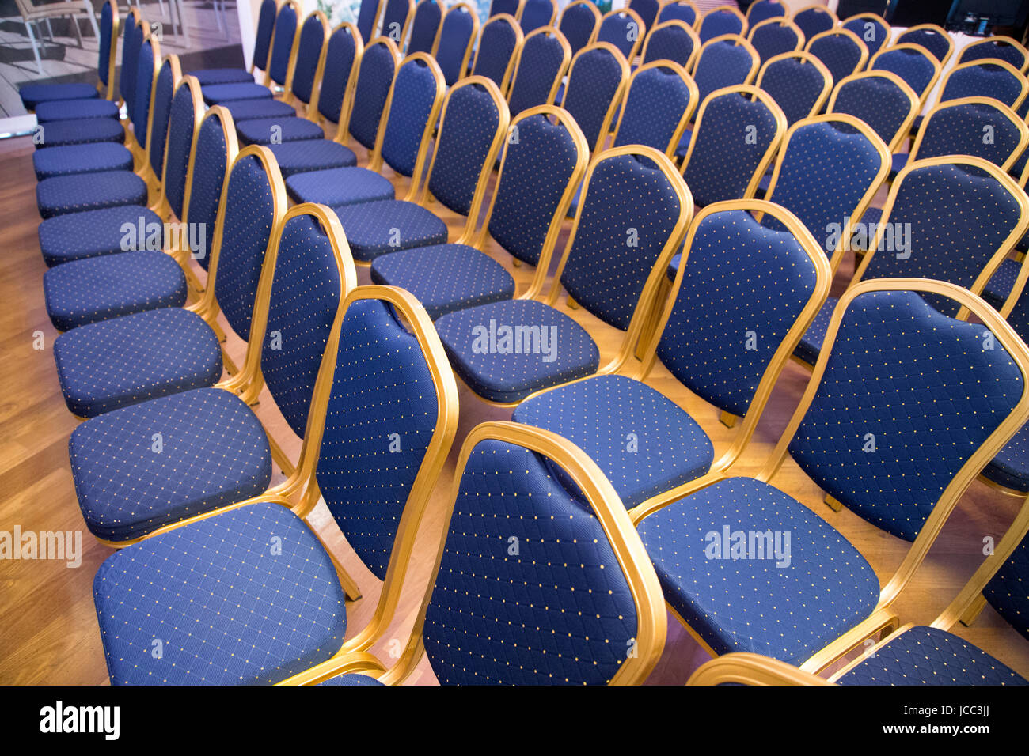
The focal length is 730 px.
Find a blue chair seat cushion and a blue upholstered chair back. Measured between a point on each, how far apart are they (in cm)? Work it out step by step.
Blue chair seat cushion: pixel (220, 602), depth ≈ 114.5 cm
Blue upholstered chair back: pixel (374, 429), depth ≈ 114.3 cm
Offset in the image plane ≈ 36.5 cm
Depth offset = 114.5 - 114.3 = 0.2 cm
Total distance = √(offset in the image plane² + depth offset²) = √(36.5² + 0.2²) = 36.5 cm
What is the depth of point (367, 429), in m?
1.160
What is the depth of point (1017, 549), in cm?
124.7
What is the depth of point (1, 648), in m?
1.416
